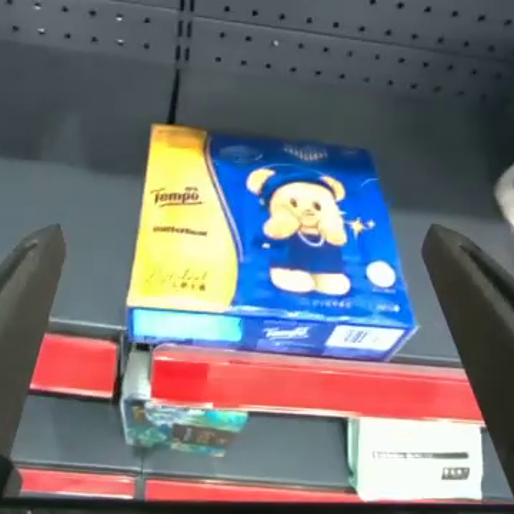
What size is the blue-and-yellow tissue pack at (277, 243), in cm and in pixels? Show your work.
Real span ≈ 15.4 cm
Edge pixels: (139, 233), (397, 252)
Span in the image = √((397 - 139)² + (252 - 233)²) = 259 px
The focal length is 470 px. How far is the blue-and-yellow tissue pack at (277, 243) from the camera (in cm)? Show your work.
Depth = focal length × real span / span in the image = 470 × 15.4 / 259 = 27.9 cm
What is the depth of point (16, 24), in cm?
43.2
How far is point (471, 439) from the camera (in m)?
0.646
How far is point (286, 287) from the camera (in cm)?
26.0
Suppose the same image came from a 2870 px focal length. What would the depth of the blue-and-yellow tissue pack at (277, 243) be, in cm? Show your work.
Depth = focal length × real span / span in the image = 2870 × 15.4 / 259 = 170.6 cm
